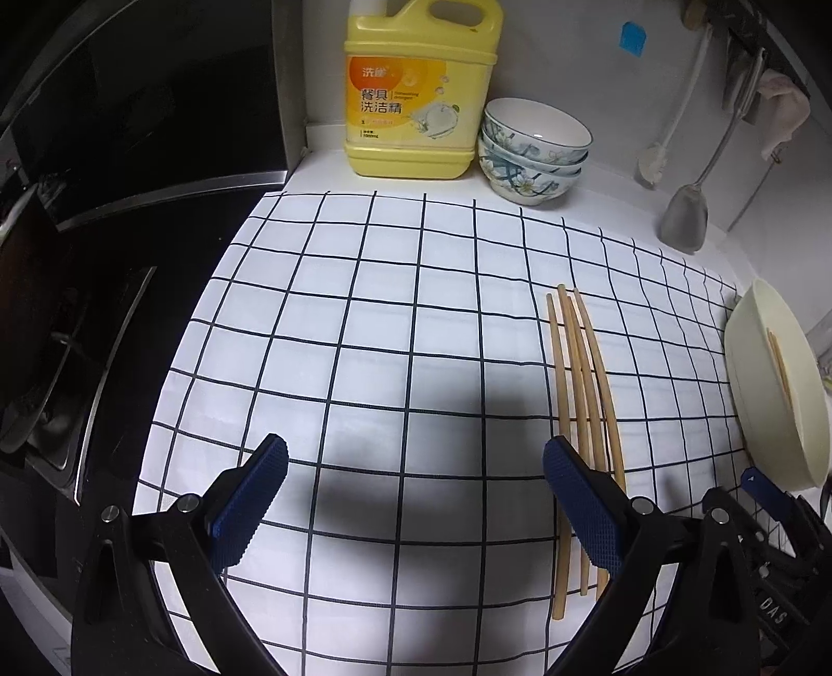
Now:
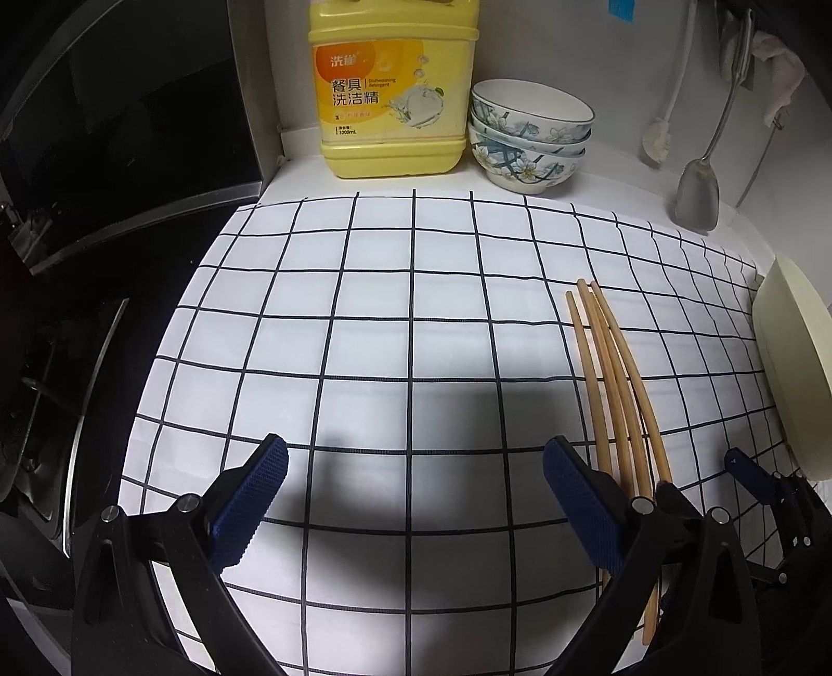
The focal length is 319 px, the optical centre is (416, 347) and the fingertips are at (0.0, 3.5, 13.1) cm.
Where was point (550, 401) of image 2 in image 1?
[522, 381]
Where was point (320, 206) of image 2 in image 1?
[342, 201]
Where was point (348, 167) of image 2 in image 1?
[367, 166]
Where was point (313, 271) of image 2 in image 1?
[334, 258]
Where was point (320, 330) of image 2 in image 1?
[339, 309]
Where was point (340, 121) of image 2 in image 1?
[365, 126]
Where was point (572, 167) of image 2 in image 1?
[567, 185]
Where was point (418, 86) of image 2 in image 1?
[437, 102]
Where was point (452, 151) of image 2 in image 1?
[461, 160]
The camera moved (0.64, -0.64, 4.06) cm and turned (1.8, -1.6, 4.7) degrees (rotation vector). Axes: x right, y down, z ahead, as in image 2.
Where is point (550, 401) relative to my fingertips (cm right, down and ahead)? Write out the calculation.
In image 1: (522, 381)
Lens distortion: too large to triangulate
Estimated depth ≈ 16.2 cm
Right of the camera ≈ 7.3 cm
Down from the camera ≈ 2.9 cm
From the fingertips = (right, down, depth) - fingertips = (7.3, 2.9, 16.2) - (0.0, 3.5, 13.1) = (7.3, -0.6, 3.1) cm
Between the fingers? no
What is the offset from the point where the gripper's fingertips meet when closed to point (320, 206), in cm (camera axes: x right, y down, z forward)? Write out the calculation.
In image 1: (342, 201)
Lens distortion: noticeable, but triangulation still works here
Without the rotation = (342, 201) rotated by (-1.8, 1.6, -4.7) degrees = (341, 220)
Disparity in x = 341 - 320 = 21 px
Pixels from centre = 341 - 416 = -75 px
Depth = (focal length · move right - pixels from centre · move ahead) / disparity = (319 · 0.64 - (-75) · 4.06) / 21 = (204.16 - (-304.5)) / 21 = 508.66 / 21 = 24.2 cm
Right of the camera ≈ -8.1 cm
Down from the camera ≈ -11.9 cm
From the fingertips = (right, down, depth) - fingertips = (-8.1, -11.9, 24.2) - (0.0, 3.5, 13.1) = (-8.1, -15.4, 11.1) cm
Between the fingers? no
